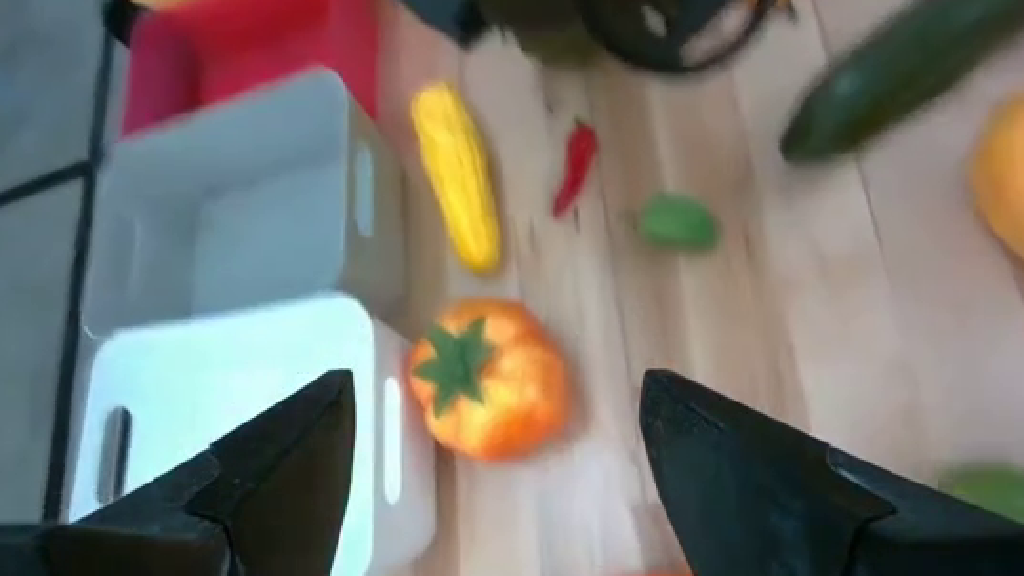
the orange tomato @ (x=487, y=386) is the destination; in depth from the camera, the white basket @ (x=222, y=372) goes closer
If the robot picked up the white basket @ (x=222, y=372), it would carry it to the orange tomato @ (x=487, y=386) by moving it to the right in the frame.
